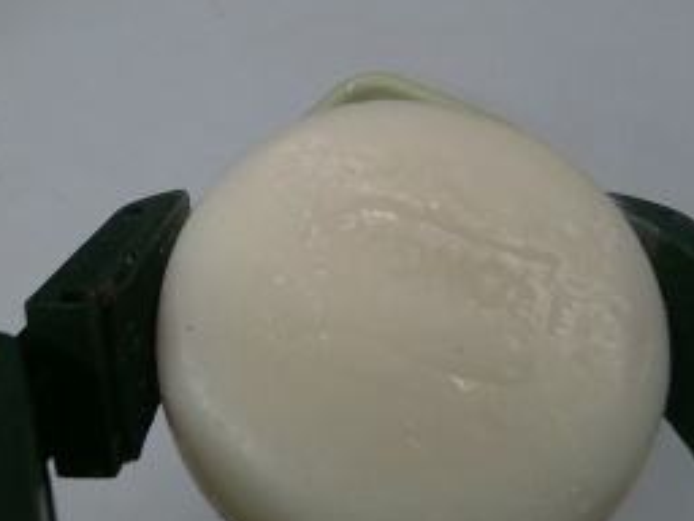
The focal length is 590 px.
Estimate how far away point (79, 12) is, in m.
0.349
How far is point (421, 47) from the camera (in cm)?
29.3
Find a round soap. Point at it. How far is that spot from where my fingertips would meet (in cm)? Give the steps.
Where the fingertips would meet: at (389, 243), depth ≈ 11.2 cm
Round soap: at (413, 326), depth ≈ 6.8 cm
Forward = object depth - fingertip depth = 6.8 - 11.2 = -4.4 cm
Right of the fingertips ≈ -0.1 cm
Down from the fingertips ≈ 0.7 cm
Straight-line distance = √(forward² + right² + down²) = √((-4.4)² + (-0.1)² + 0.7²) = 4.5 cm
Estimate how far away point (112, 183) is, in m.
0.260
